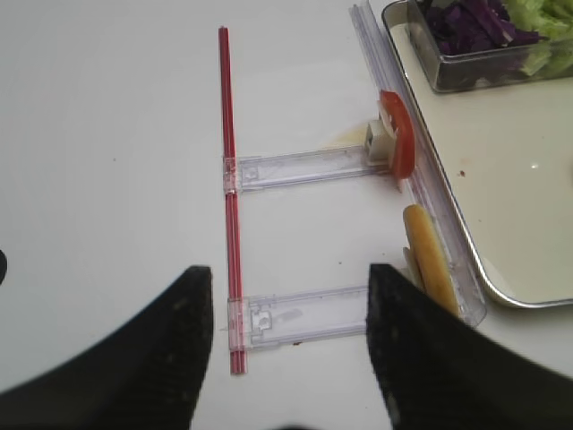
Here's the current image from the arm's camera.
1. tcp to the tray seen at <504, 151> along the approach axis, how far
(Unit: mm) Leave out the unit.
287
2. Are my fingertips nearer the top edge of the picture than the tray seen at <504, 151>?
no
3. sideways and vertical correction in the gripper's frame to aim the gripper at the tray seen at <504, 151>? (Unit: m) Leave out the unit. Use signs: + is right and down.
(0.201, 0.042)
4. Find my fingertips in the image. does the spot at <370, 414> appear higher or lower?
lower
